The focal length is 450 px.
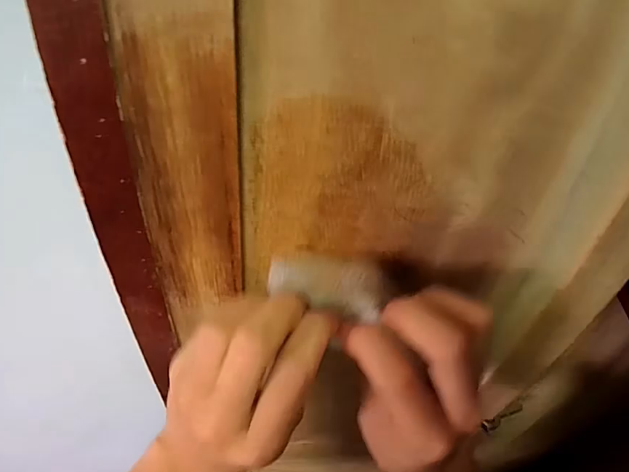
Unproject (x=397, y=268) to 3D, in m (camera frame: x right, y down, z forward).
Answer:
(0.051, 0.019, 0.268)

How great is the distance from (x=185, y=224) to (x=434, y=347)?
13.4 cm

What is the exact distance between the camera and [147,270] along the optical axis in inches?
9.22

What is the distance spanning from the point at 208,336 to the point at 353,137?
0.358 ft

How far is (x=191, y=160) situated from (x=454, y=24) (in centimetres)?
12.5

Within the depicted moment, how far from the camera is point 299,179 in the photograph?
209 millimetres

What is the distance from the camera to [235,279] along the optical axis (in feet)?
0.81

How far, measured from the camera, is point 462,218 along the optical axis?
234 mm

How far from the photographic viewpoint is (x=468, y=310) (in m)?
0.21

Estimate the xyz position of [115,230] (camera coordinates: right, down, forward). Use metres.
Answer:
(-0.100, -0.004, 0.211)

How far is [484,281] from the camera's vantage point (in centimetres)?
27.8

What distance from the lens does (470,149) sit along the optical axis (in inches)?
7.99

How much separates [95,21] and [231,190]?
3.82 inches

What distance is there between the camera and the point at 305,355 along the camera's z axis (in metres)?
0.20

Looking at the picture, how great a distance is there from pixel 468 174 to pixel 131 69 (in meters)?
0.16

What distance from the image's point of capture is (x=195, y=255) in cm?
23.0

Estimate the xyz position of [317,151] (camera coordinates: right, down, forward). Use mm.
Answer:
(2, -38, 199)
